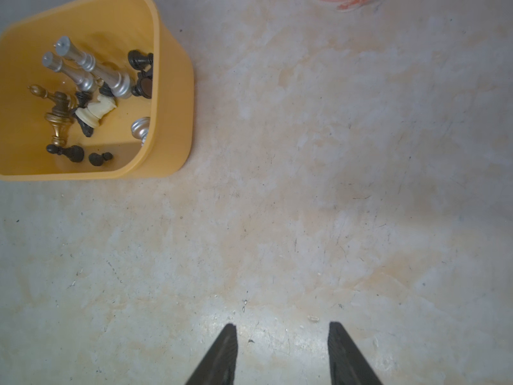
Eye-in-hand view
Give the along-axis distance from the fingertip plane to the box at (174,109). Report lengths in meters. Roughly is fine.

0.16 m

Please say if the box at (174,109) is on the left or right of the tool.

left

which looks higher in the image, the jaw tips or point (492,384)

the jaw tips

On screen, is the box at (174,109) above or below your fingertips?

above

